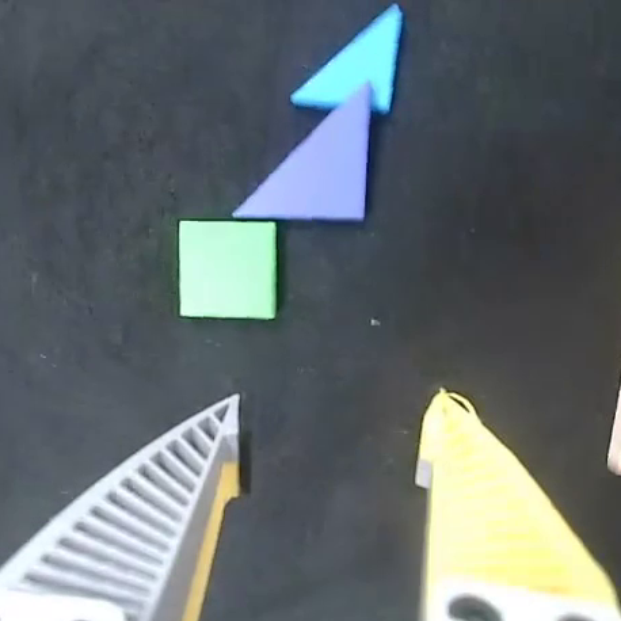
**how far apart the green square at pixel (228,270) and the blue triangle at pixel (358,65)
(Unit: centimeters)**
8.5 centimeters

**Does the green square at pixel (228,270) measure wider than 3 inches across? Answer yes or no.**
No

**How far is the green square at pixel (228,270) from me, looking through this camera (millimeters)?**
223 millimeters

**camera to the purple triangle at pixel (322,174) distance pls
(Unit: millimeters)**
219 millimeters

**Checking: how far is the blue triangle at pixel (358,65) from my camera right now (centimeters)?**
21.5 centimeters

